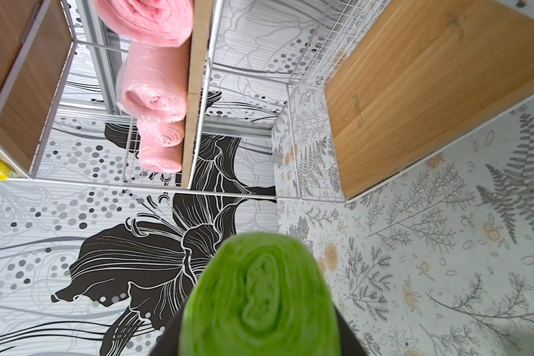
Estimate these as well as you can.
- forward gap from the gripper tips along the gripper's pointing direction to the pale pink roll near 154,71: 14 cm.
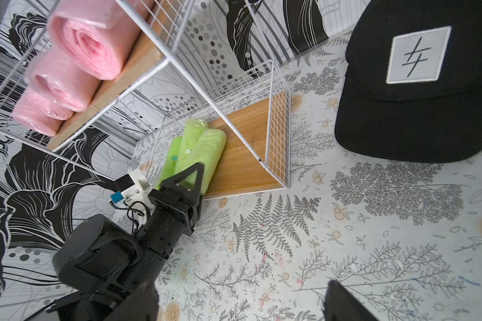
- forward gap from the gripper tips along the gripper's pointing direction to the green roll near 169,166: 35 cm.
